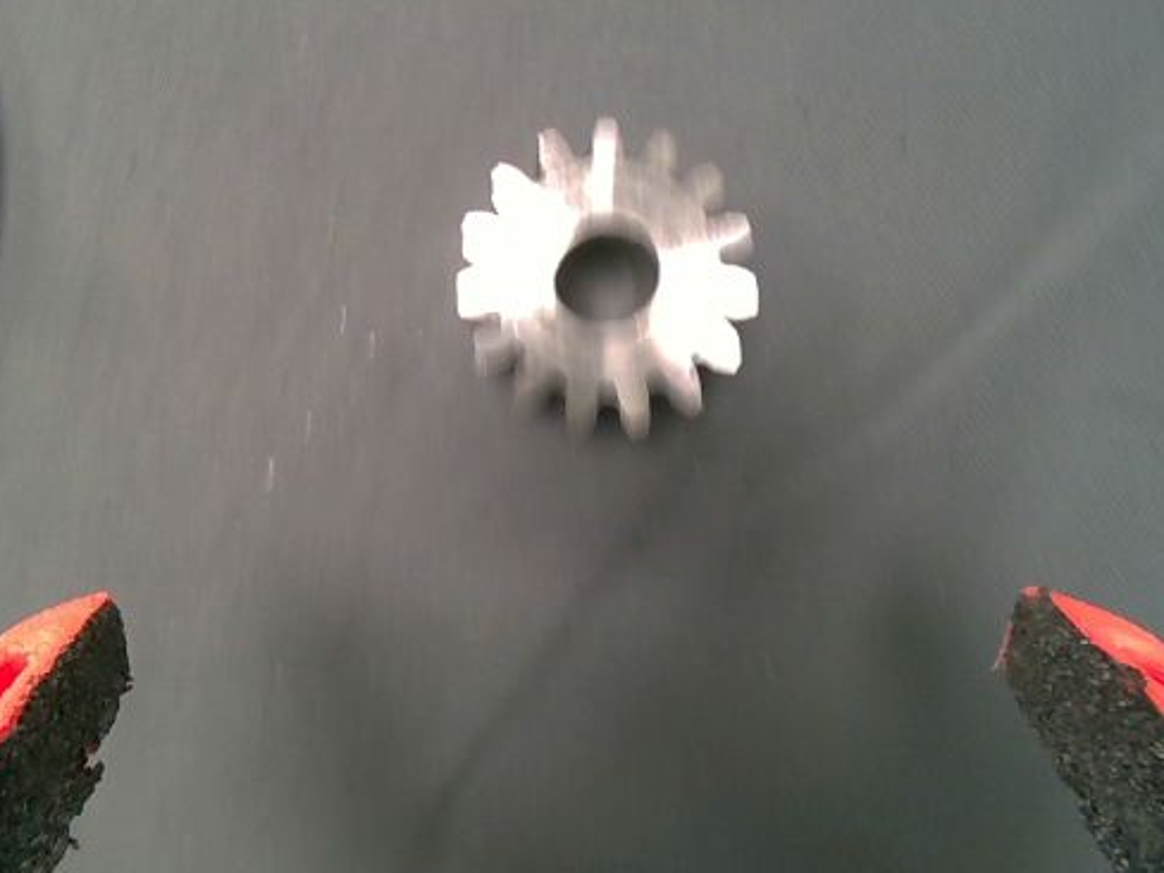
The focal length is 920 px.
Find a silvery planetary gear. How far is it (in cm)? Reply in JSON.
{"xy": [604, 199], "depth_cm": 12.6}
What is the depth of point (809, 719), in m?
0.151
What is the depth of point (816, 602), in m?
0.151
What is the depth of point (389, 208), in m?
0.150
